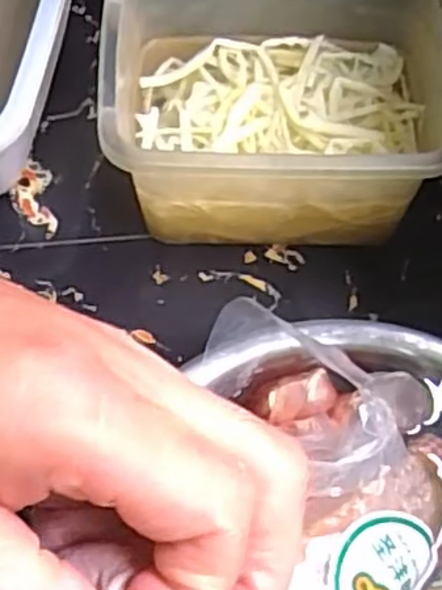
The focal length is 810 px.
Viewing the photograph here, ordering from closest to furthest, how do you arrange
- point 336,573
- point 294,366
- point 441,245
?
point 336,573
point 294,366
point 441,245

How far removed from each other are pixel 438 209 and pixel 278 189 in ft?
0.587

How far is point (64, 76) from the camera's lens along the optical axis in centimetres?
78.4

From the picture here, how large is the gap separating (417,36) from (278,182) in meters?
0.175

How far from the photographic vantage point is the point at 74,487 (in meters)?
0.153

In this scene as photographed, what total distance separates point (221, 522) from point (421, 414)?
0.389m

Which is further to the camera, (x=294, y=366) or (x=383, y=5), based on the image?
(x=383, y=5)

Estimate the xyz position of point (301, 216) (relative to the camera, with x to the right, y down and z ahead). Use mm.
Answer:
(63, -60, 635)

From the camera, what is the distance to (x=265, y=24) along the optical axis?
2.147 ft

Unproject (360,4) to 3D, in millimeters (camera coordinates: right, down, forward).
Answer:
(104, -215, 623)

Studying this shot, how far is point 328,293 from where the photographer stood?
69.4 cm

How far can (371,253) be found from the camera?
717 mm

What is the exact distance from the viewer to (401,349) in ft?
1.757

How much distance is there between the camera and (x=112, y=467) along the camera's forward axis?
0.150 metres

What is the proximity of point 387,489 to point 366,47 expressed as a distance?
350 mm

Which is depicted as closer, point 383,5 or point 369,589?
point 369,589

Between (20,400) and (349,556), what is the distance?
1.187ft

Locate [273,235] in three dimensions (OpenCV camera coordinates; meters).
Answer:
(0.043, -0.048, 0.669)

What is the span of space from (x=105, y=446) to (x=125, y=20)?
1.792 feet

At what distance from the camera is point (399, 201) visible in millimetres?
614

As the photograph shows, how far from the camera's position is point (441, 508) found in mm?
503

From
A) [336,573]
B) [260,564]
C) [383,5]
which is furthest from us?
[383,5]

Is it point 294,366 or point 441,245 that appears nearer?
point 294,366
